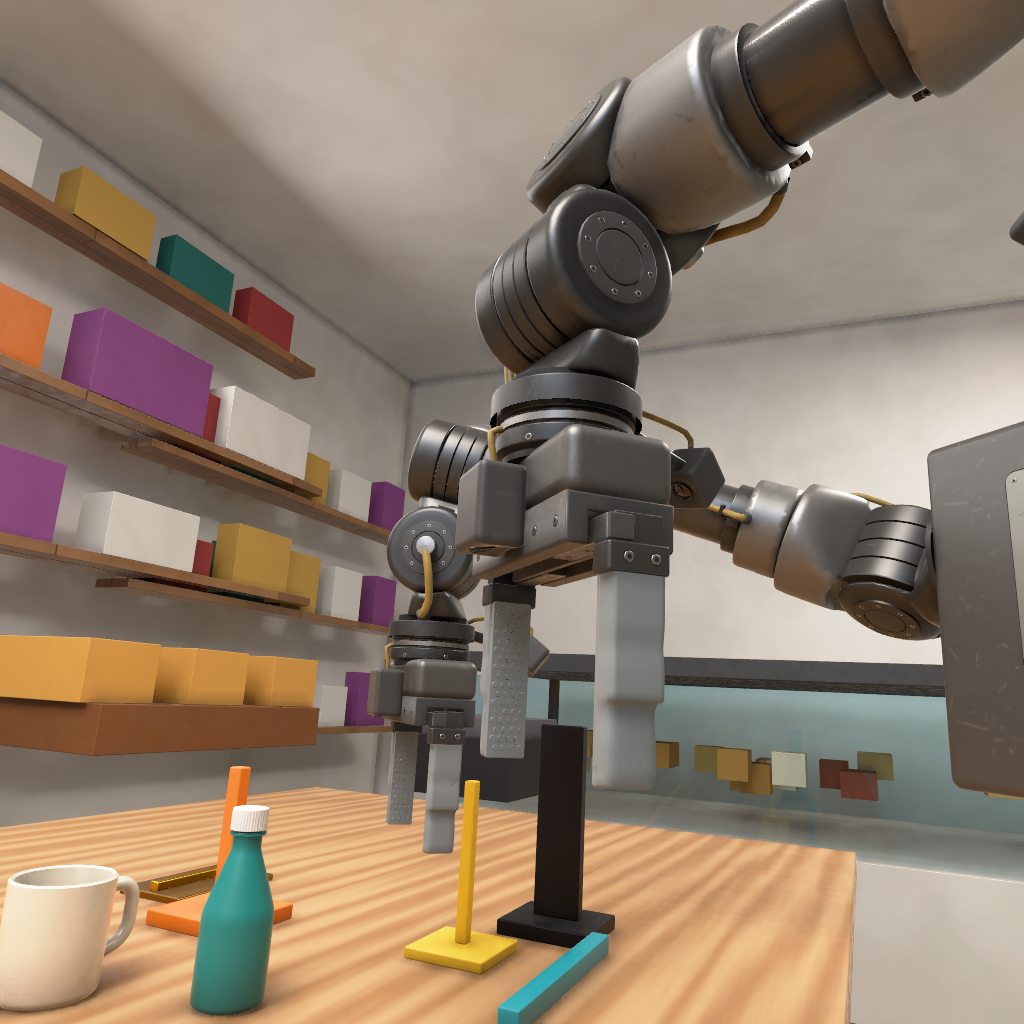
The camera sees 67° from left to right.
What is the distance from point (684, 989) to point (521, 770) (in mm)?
1376

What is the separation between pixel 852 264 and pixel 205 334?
2881mm

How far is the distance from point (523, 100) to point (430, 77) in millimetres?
315

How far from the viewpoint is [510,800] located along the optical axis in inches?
76.19

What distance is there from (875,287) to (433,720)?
145.13 inches

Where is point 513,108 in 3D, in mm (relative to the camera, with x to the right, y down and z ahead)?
(5, -1371, 2601)

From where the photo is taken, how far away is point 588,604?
411.1 centimetres

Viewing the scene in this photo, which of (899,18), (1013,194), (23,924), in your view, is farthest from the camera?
(1013,194)

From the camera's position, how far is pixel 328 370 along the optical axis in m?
4.179

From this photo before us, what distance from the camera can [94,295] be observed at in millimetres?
2892

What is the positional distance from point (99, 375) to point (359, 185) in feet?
4.134

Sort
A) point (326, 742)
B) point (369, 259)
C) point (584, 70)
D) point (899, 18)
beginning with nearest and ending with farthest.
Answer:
point (899, 18), point (584, 70), point (369, 259), point (326, 742)

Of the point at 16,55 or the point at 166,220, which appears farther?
the point at 166,220

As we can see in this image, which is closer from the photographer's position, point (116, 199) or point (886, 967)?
point (886, 967)

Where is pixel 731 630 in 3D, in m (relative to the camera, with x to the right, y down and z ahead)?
(1.083, 0.585, 3.778)

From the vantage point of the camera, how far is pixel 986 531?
57.8cm

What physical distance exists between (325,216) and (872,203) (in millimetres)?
2215

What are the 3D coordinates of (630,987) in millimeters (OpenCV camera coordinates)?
(102, 409, 659)

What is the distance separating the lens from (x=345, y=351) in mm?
4330

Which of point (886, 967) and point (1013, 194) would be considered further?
point (1013, 194)

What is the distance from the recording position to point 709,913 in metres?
0.911

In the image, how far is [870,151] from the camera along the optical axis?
270.8 centimetres

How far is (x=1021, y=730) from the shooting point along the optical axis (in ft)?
1.749
